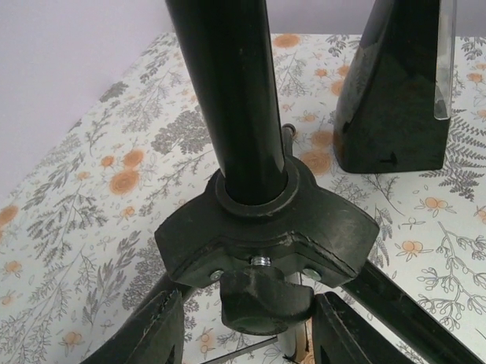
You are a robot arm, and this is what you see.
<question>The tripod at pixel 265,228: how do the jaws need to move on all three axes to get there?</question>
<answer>0.4 cm to the right, 2.0 cm up and 1.1 cm forward</answer>
